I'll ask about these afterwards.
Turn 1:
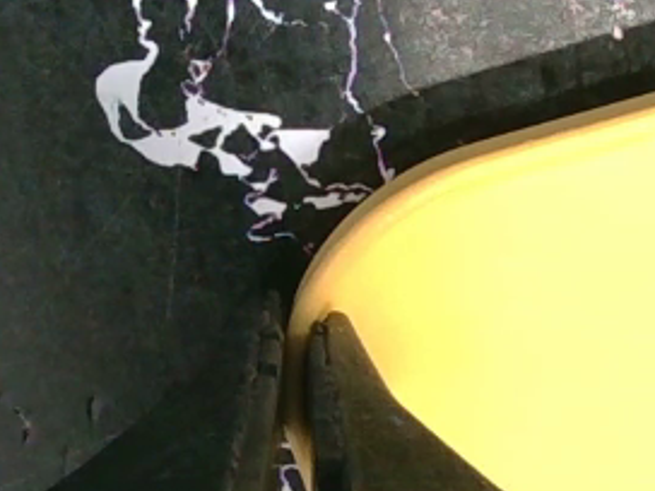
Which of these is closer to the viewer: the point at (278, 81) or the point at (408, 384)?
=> point at (278, 81)
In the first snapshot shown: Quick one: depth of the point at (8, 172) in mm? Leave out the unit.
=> 140
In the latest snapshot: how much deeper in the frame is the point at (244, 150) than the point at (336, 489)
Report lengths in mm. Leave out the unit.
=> 56
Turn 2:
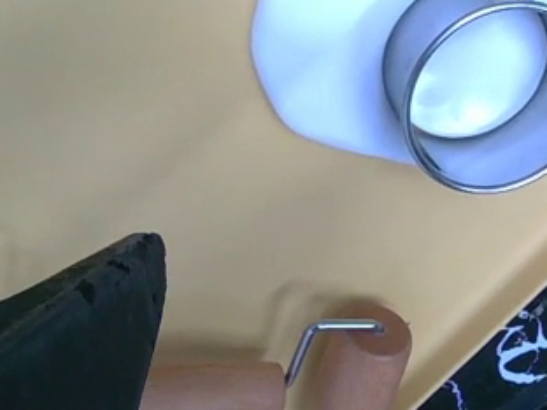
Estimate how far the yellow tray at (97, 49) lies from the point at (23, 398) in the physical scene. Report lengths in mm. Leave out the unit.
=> 144
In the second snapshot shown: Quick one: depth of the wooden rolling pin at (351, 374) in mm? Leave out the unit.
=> 265
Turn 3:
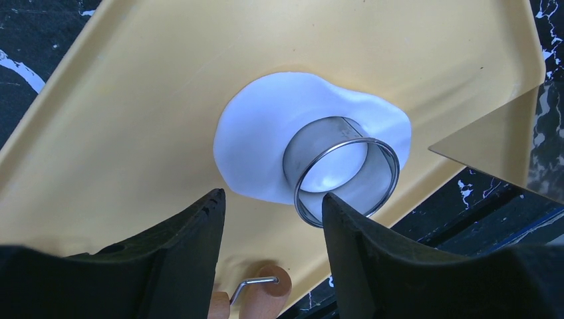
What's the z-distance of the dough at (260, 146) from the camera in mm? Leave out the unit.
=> 164
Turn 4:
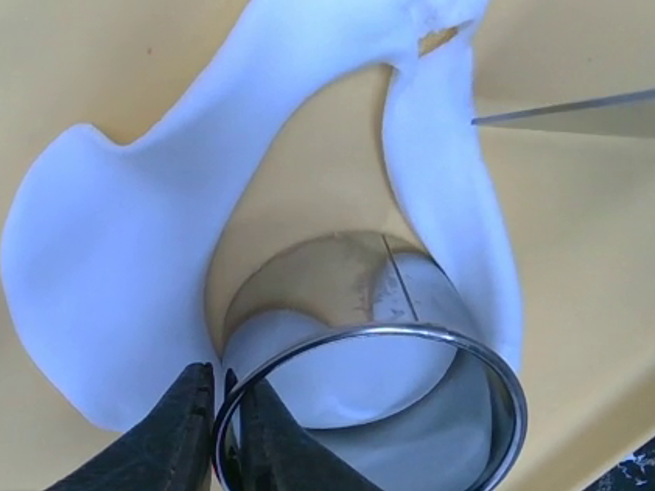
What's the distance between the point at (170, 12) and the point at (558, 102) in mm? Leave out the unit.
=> 75
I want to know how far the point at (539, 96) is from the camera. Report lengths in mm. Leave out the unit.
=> 137
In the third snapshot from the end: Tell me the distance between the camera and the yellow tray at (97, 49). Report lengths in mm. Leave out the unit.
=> 225
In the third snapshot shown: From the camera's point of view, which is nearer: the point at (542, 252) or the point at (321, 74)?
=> point at (542, 252)
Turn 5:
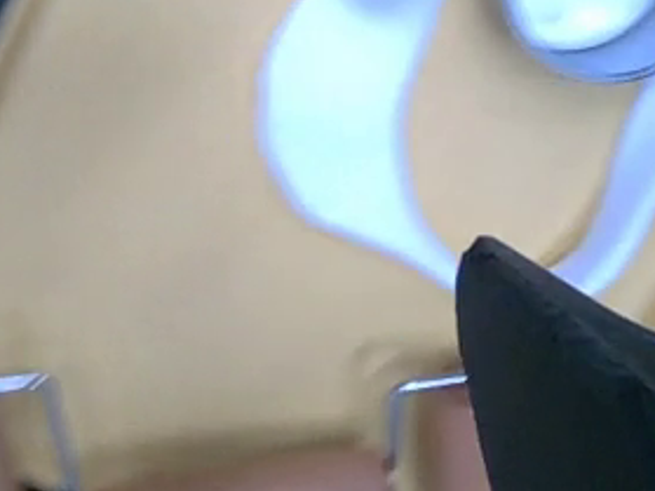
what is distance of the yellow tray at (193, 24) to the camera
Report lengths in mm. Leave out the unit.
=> 283
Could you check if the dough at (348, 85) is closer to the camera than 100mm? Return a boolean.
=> False
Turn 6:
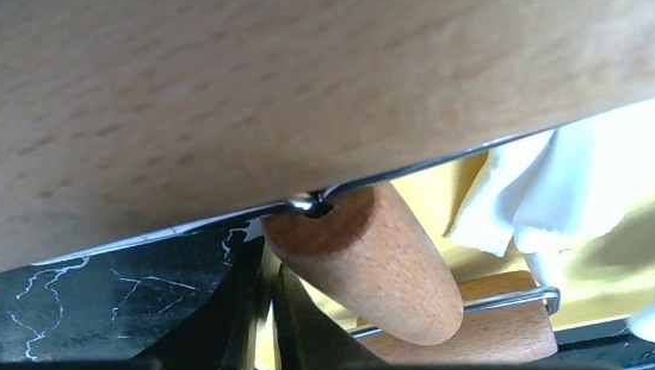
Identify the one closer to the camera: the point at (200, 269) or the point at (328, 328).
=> point at (328, 328)
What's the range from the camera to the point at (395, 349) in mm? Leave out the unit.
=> 164
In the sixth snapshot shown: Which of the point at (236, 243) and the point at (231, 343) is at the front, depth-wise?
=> point at (231, 343)
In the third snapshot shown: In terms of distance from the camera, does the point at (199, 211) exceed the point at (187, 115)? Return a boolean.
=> False
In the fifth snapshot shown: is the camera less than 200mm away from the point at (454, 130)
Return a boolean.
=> False
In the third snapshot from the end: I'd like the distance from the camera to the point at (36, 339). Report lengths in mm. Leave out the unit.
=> 142
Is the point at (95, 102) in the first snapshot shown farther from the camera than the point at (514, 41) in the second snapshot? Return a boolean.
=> False
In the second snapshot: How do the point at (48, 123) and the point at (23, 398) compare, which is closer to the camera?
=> point at (23, 398)
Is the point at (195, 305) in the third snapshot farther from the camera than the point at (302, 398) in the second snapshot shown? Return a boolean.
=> False
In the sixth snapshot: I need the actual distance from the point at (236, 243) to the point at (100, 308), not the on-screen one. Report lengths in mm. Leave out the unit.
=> 48
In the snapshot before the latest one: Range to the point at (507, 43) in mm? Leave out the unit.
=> 298
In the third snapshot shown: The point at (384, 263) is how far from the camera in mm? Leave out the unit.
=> 64
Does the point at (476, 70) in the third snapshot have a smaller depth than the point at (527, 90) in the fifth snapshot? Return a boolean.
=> True
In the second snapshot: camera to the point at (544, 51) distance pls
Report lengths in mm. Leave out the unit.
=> 233
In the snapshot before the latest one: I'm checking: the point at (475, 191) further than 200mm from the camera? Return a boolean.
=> True
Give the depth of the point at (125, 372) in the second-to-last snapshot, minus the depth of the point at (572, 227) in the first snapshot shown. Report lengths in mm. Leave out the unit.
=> 172
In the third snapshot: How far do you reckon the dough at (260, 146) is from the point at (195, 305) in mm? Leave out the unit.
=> 90
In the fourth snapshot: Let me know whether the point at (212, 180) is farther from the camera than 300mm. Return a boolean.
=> False
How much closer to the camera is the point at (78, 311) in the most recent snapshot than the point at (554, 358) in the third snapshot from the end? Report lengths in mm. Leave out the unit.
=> 30
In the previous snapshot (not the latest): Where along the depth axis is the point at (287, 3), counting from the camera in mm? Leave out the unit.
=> 285
